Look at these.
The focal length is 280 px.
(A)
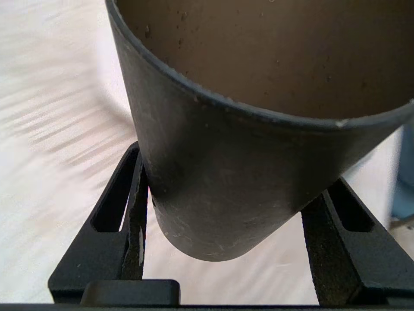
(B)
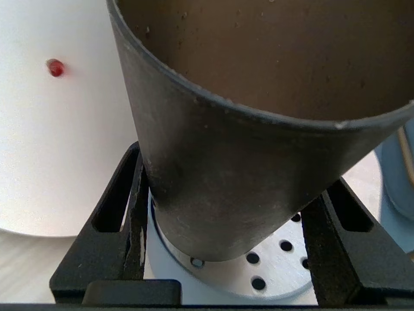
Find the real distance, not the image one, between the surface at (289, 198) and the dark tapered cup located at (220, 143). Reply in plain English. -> It's about 3.7 cm.
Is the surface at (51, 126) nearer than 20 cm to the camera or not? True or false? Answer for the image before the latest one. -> false
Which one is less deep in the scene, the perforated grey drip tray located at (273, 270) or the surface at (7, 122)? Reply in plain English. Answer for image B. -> The surface at (7, 122) is nearer.
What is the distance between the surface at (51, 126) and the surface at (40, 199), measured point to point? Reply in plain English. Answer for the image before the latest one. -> Approximately 9.1 cm.
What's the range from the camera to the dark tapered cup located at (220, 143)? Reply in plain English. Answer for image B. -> About 7.0 cm.
